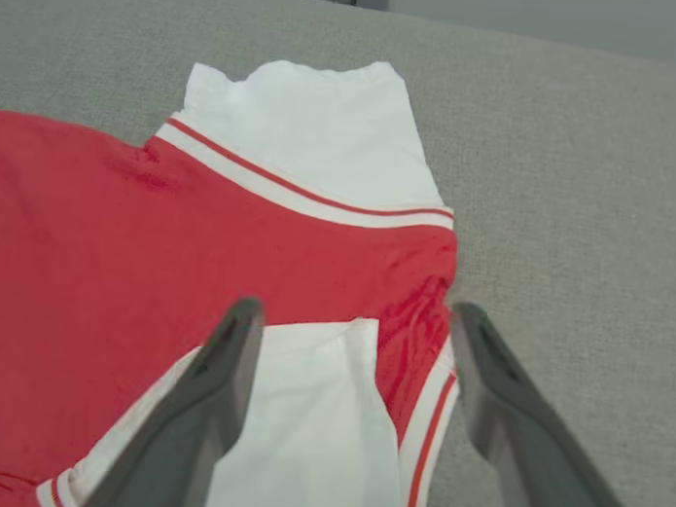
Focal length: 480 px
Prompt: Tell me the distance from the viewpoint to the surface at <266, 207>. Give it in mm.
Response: 241mm

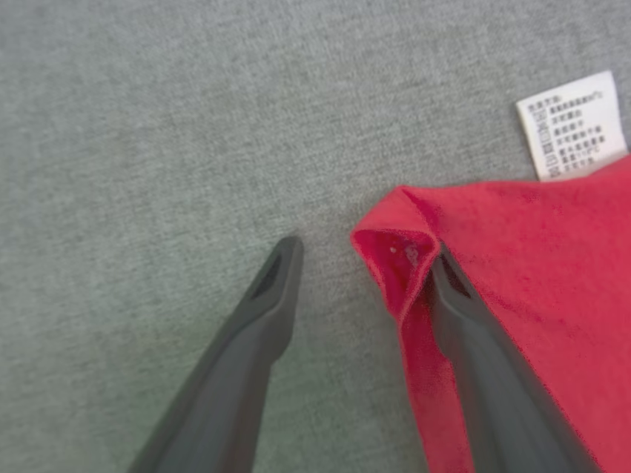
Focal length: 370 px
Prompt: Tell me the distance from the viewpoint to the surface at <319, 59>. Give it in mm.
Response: 98mm

